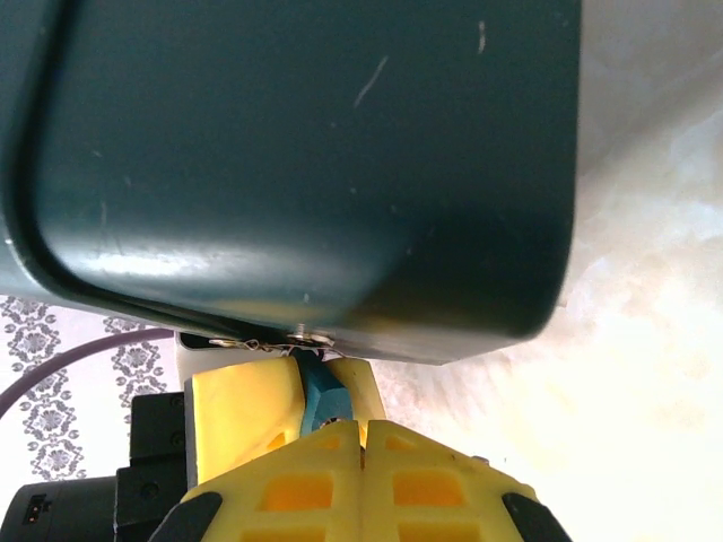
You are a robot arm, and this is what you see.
the surface at (655, 237) camera distance: 130 mm
the surface at (668, 505) to the padlock at (320, 390) straight line: 131 mm
the surface at (627, 304) rearward offset from the surface at (680, 213): 26 mm
sensor-to-padlock at (320, 390) distance: 108 mm
viewer distance to the surface at (659, 357): 139 mm
nearer the camera, the surface at (406, 434) or the surface at (7, 377): The surface at (406, 434)
